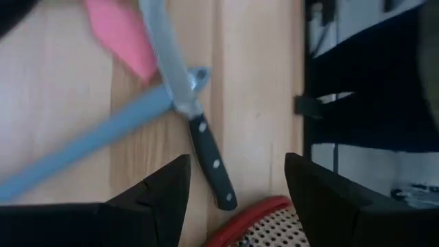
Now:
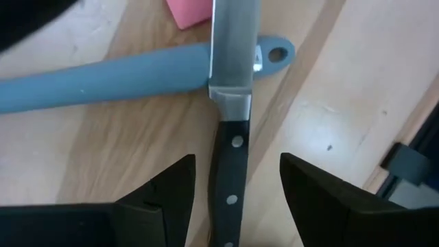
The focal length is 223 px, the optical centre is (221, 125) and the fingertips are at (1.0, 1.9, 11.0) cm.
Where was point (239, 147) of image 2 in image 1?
[206, 128]
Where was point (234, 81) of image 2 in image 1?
[187, 95]
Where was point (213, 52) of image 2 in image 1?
[169, 85]
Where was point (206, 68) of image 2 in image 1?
[167, 97]
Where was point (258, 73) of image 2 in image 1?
[196, 88]
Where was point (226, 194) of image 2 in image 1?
[213, 160]
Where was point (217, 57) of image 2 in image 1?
[172, 87]
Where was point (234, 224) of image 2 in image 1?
[225, 180]
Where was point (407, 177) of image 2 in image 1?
[313, 113]
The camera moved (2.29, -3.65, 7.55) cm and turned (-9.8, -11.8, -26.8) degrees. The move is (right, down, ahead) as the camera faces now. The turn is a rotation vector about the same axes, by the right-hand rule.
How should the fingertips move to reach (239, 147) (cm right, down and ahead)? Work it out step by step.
Match in image 1: (206, 128)
Lens distortion: small
Corrected for the turn = (206, 128) rotated by (9.8, 11.8, 26.8) degrees = (260, 94)
Disparity in y = 94 − 147 = -53 px
Pixels from centre = 94 − 125 = -31 px
Depth = (focal length × move down − pixels from centre × move ahead) / disparity = (223 × (-3.65) − (-31) × 7.55) / (-53) = (-813.95 − (-234.05)) / (-53) = -579.9 / (-53) = 10.9 cm
Right of the camera = (x − centre x) × depth / focal length = (239 − 221) × 10.9 / 223 = 0.9 cm
Down from the camera = (y − centre y) × depth / focal length = (147 − 125) × 10.9 / 223 = 1.1 cm
Offset = (right, down, depth) − fingertips = (0.9, 1.1, 10.9) − (1.0, 1.9, 11.0) = (-0.1, -0.8, -0.1) cm
Between the fingers? yes
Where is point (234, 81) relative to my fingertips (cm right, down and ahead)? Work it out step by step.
Match in image 1: (187, 95)
Lens distortion: small
Corrected for the turn = (187, 95) rotated by (9.8, 11.8, 26.8) degrees = (258, 54)
Disparity in y = 54 − 81 = -27 px
Pixels from centre = 54 − 125 = -71 px
Depth = (focal length × move down − pixels from centre × move ahead) / disparity = (223 × (-3.65) − (-71) × 7.55) / (-27) = (-813.95 − (-536.05)) / (-27) = -277.9 / (-27) = 10.3 cm
Right of the camera = (x − centre x) × depth / focal length = (234 − 221) × 10.3 / 223 = 0.6 cm
Down from the camera = (y − centre y) × depth / focal length = (81 − 125) × 10.3 / 223 = -2.0 cm
Offset = (right, down, depth) − fingertips = (0.6, -2.0, 10.3) − (1.0, 1.9, 11.0) = (-0.4, -3.9, -0.7) cm
Between the fingers? no
